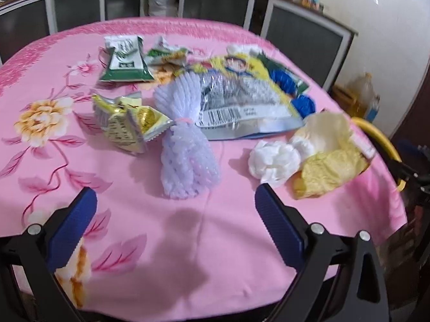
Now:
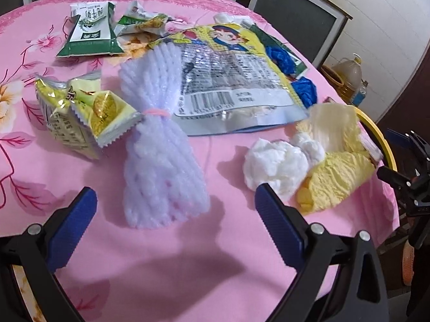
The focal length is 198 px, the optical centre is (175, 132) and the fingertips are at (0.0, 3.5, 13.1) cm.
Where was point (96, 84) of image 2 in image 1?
[138, 101]
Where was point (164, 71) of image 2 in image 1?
[188, 92]
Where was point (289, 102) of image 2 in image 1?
[287, 114]
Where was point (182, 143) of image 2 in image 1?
[203, 142]
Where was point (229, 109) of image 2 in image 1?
[237, 121]
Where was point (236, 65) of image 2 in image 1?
[243, 87]
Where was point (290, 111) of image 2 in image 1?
[288, 121]
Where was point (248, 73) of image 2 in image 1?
[253, 94]
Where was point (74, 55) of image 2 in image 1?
[114, 80]
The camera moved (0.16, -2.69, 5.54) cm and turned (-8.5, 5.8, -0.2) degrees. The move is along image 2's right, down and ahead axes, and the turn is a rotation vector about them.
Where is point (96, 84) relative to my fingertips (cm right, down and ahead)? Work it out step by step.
In image 1: (138, 101)
Lens distortion: too large to triangulate
Estimated depth ≈ 14.7 cm
Right of the camera ≈ -6.4 cm
Down from the camera ≈ -3.9 cm
Offset = (right, down, depth) − fingertips = (-6.4, -3.9, 14.7) − (0.0, 3.5, 13.1) = (-6.4, -7.4, 1.6) cm
Between the fingers? no
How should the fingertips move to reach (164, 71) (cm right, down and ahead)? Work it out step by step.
In image 1: (188, 92)
Lens distortion: too large to triangulate
Estimated depth ≈ 15.3 cm
Right of the camera ≈ -0.9 cm
Down from the camera ≈ -4.9 cm
Offset = (right, down, depth) − fingertips = (-0.9, -4.9, 15.3) − (0.0, 3.5, 13.1) = (-0.9, -8.4, 2.2) cm
Between the fingers? no
